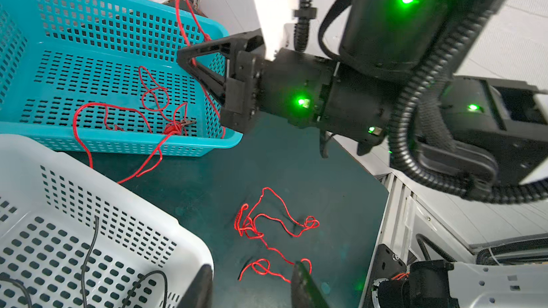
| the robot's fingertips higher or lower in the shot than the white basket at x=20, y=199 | Lower. |
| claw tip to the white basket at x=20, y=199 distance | 31.1 cm. |
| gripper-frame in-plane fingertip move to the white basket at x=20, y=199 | 26.5 cm to the left, 7.5 cm down. |
